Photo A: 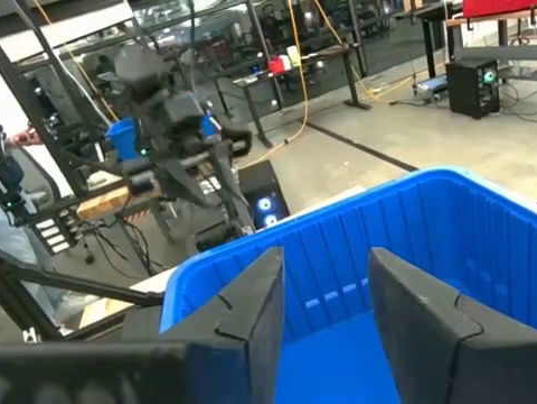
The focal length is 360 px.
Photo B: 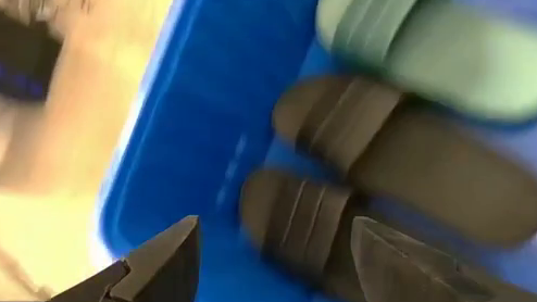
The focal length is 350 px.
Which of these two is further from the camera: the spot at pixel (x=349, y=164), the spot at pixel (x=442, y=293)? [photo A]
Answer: The spot at pixel (x=349, y=164)
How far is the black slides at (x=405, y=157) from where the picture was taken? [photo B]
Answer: 0.35 meters
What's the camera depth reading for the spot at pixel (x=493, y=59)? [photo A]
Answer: 3.07 meters
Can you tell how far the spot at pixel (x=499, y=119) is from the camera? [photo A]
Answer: 3.10 meters
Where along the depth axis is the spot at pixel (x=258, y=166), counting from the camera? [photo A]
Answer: 2.59 meters
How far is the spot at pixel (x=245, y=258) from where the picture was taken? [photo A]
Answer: 0.55 meters
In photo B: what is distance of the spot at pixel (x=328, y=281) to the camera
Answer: 0.34 meters
